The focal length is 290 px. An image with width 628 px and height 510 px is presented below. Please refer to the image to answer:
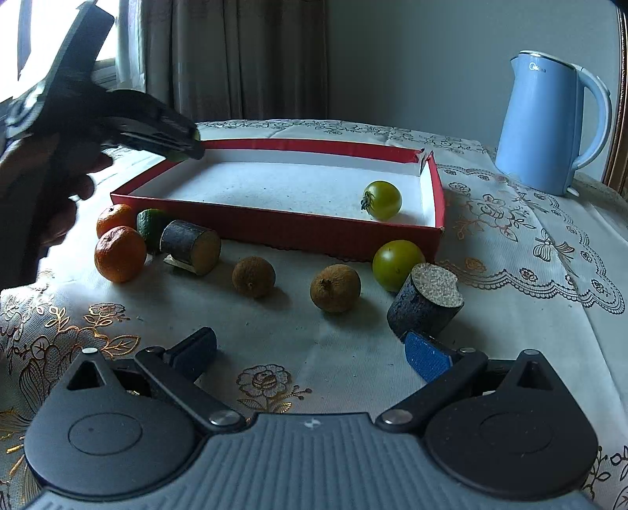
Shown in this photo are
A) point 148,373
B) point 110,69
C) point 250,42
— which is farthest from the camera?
point 250,42

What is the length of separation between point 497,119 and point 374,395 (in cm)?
115.7

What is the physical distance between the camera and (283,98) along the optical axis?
113.0cm

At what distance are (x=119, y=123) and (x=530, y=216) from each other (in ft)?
1.296

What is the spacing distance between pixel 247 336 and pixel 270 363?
22mm

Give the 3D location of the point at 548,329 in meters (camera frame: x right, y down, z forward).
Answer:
(0.163, 0.047, 0.148)

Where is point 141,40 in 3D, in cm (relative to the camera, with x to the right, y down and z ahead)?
(-50.0, -65.0, 57.2)

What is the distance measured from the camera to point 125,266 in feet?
0.602

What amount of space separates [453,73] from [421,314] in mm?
1144

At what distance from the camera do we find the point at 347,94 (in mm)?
1162

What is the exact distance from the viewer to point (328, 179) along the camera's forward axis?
0.323 metres

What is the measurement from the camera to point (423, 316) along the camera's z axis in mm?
141

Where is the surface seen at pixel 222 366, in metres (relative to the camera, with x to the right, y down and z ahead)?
(-0.045, 0.054, 0.140)

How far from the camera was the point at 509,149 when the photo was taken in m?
0.378

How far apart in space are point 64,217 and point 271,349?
16.0 cm

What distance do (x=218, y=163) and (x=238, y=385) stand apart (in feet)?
1.084

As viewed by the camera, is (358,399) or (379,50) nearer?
(358,399)

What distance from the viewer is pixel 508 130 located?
14.60 inches

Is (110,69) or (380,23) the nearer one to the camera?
(110,69)

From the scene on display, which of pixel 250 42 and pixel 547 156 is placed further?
pixel 250 42

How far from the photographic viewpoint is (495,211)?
273 millimetres

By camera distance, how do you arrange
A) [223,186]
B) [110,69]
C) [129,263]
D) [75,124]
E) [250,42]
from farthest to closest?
[250,42] → [110,69] → [223,186] → [129,263] → [75,124]

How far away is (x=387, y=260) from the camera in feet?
0.563
